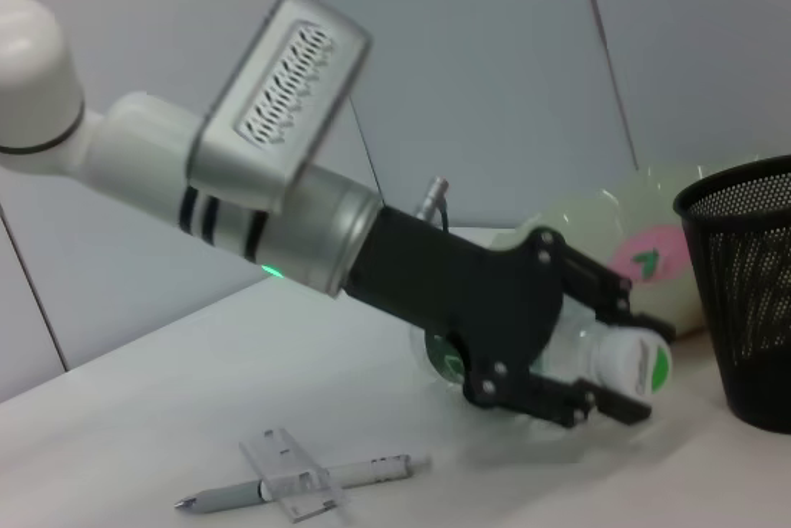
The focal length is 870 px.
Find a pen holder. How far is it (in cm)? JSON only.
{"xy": [747, 297], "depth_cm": 37.5}
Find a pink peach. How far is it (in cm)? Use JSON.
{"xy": [647, 256], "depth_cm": 50.0}
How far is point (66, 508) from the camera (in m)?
0.548
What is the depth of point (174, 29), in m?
0.909
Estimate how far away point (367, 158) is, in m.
1.027
